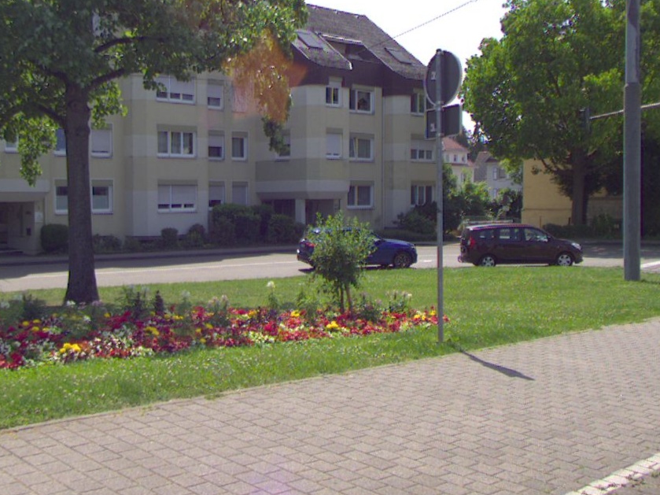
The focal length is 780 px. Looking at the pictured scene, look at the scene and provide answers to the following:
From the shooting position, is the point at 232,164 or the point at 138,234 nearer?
the point at 138,234

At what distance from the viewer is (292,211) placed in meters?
47.2

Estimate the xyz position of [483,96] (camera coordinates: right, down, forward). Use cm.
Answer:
(818, -796, 4438)

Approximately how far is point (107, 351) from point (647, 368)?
5.21 meters

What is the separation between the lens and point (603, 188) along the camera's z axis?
47.0 meters

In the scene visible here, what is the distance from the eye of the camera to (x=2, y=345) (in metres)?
6.96

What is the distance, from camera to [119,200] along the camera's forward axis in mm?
38018

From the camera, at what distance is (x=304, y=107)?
42.1m

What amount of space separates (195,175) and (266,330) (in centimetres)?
3204

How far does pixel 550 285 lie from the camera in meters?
21.0

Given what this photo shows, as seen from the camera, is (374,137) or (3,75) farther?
(374,137)

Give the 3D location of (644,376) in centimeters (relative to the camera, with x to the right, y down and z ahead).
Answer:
(283, 113, 771)

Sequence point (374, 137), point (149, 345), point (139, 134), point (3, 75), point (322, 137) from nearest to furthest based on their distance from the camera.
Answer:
point (149, 345)
point (3, 75)
point (139, 134)
point (322, 137)
point (374, 137)

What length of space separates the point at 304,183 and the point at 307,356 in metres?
35.1

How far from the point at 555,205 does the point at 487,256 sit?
92.1ft

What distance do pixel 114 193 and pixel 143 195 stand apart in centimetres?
150

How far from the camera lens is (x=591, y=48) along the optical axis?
40387 mm

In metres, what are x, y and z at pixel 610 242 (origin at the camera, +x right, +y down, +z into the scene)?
(13.82, -0.25, 41.88)

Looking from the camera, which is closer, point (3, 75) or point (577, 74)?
point (3, 75)

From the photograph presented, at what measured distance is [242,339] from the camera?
8.46 metres

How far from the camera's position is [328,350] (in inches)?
317

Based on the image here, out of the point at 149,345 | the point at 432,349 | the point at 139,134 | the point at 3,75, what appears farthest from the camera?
the point at 139,134

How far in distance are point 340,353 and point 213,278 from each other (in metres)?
17.5
